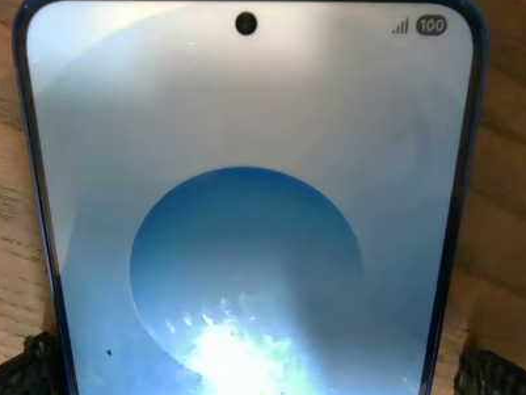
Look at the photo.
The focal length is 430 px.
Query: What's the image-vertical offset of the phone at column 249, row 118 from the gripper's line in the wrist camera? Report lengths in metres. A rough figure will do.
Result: Up: 0.06 m
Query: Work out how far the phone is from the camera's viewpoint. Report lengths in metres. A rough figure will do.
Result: 0.07 m
